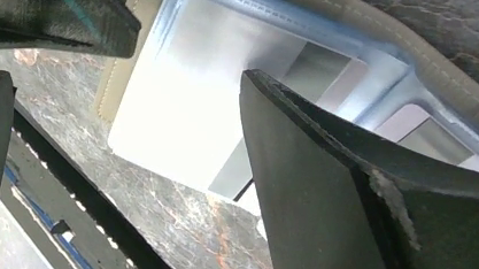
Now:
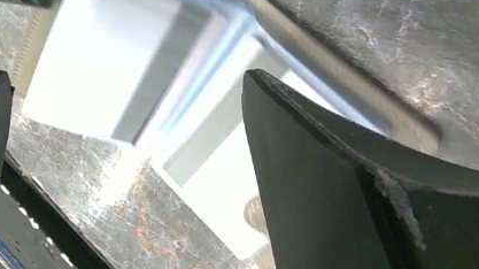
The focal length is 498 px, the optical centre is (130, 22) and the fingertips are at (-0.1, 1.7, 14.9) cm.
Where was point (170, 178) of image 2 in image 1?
[248, 203]
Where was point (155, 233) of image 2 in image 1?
[240, 264]
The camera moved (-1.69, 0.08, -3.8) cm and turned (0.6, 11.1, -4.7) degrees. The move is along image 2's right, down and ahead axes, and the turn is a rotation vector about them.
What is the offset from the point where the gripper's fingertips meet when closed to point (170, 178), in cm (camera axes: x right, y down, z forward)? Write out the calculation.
Match in image 1: (248, 203)
Lens distortion: small
Without the rotation = (248, 203) rotated by (-0.6, -11.1, 4.7) degrees = (135, 210)
Parallax in x = 135 - 170 = -35 px
Pixels from centre = 135 - 130 = 5 px
Depth = (focal length · move right - pixels from centre · move ahead) / parallax = (498 · (-1.69) - 5 · (-3.8)) / (-35) = (-841.62 - (-19)) / (-35) = -822.62 / (-35) = 23.5 cm
Right of the camera = (x - centre x) · depth / focal length = (170 - 130) · 23.5 / 498 = 1.9 cm
Down from the camera = (y - centre y) · depth / focal length = (178 - 22) · 23.5 / 498 = 7.4 cm
From the fingertips = (right, down, depth) - fingertips = (1.9, 7.4, 23.5) - (-0.1, 1.7, 14.9) = (2.0, 5.7, 8.6) cm
Between the fingers? no
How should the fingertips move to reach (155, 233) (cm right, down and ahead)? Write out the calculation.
Match in image 1: (240, 264)
Lens distortion: small
Without the rotation = (240, 264) rotated by (-0.6, -11.1, 4.7) degrees = (122, 270)
Parallax in y = 270 - 233 = 37 px
Pixels from centre = 270 - 22 = 248 px
Depth = (focal length · move down - pixels from centre · move ahead) / parallax = (498 · 0.08 - 248 · (-3.8)) / 37 = (39.84 - (-942.4)) / 37 = 982.24 / 37 = 26.5 cm
Right of the camera = (x - centre x) · depth / focal length = (155 - 130) · 26.5 / 498 = 1.3 cm
Down from the camera = (y - centre y) · depth / focal length = (233 - 22) · 26.5 / 498 = 11.2 cm
From the fingertips = (right, down, depth) - fingertips = (1.3, 11.2, 26.5) - (-0.1, 1.7, 14.9) = (1.4, 9.5, 11.6) cm
Between the fingers? no
